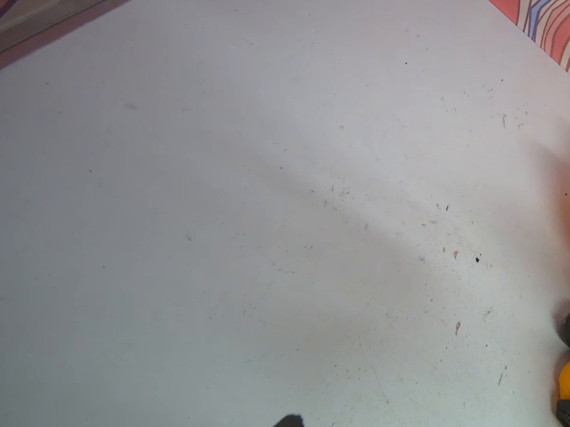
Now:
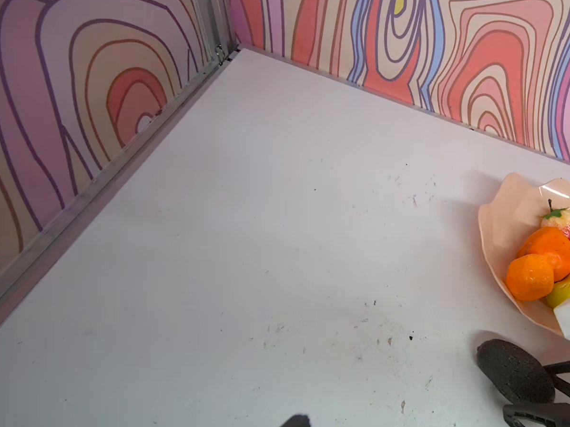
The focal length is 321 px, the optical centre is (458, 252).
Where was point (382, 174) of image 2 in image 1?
[477, 80]
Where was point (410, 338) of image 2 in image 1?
[476, 260]
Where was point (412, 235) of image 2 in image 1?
[496, 155]
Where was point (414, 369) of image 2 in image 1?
[475, 294]
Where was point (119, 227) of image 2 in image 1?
[187, 6]
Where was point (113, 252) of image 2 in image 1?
[175, 30]
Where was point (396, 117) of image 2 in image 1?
[500, 28]
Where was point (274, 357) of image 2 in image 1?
[332, 220]
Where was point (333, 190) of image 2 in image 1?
[424, 72]
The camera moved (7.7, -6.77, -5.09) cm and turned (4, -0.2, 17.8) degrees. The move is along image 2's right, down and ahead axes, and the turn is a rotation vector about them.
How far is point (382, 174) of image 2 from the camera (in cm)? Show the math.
In image 1: (477, 80)
Lens distortion: small, but non-square pixels can throw off triangulation
Depth ~ 47.5 cm
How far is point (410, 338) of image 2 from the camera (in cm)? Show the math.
In image 1: (476, 260)
Lens distortion: small
Corrected for the turn = (476, 260) rotated by (-4, 0.2, -17.8) degrees = (482, 276)
Shift in x = 482 - 410 = 72 px
Pixels from centre = 482 - 458 = 24 px
Depth = (focal length * move right - pixels from centre * move ahead) / shift = (321 * 7.7 - 24 * (-5.09)) / 72 = (2471.7 - (-122.16)) / 72 = 2593.86 / 72 = 36.0 cm
